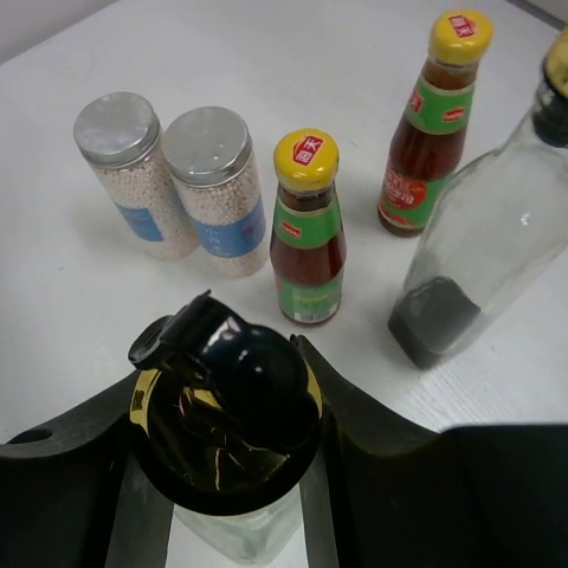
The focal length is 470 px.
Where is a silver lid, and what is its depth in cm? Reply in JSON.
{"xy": [208, 141], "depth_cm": 29.9}
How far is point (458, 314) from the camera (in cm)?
26.8
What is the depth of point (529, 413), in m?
0.35
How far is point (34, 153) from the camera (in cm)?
51.9
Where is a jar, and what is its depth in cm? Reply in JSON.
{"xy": [116, 130], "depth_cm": 31.4}
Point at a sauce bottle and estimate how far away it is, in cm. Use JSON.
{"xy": [428, 136], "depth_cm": 31.3}
